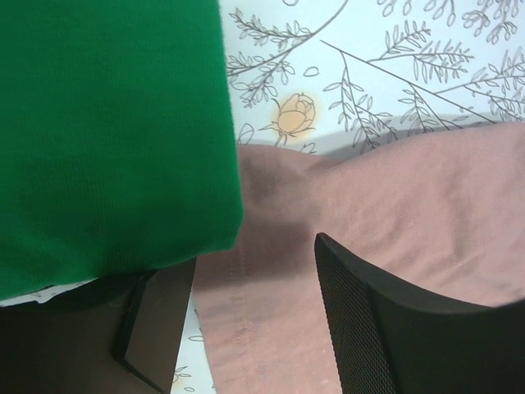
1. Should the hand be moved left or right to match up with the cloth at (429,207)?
Right
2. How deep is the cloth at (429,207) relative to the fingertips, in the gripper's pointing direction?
Roughly 0.018 m
